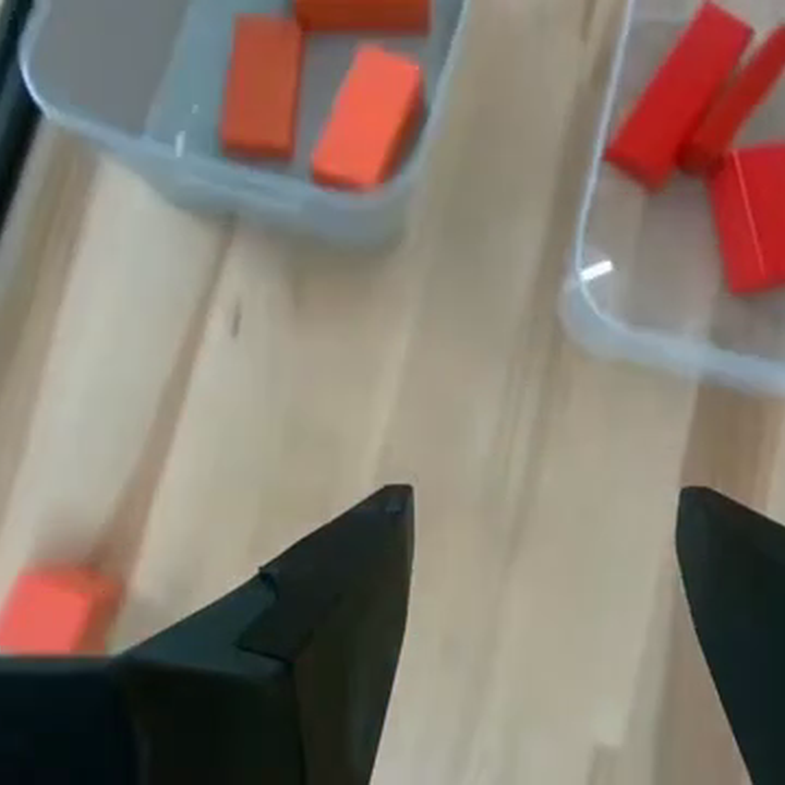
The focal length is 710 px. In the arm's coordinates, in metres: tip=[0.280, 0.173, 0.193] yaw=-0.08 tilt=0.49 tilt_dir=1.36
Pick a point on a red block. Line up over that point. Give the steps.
Red block: at (698, 64)
Spot straight below the gripper: (484, 507)
Gap right in the picture ≈ 0.098 m
Gap up in the picture ≈ 0.204 m
Picture right, in the arm's axes = (cos(yaw), sin(yaw)) = (cos(-0.08), sin(-0.08)) = (0.997, -0.080)
Picture up, in the arm's axes = (-sin(yaw), cos(yaw)) = (0.080, 0.997)
Move = gap right · picture right + gap up · picture up = 0.098 · (0.997, -0.080) + 0.204 · (0.080, 0.997) = (0.114, 0.196) m
Goal = tip + move = (0.280, 0.173) + (0.114, 0.196) = (0.394, 0.369) m
Distance to move = √(0.114² + 0.196²) = 0.227 m
Lined up before the move (within 0.02 m)? 0.227 ≥ 0.02, so no
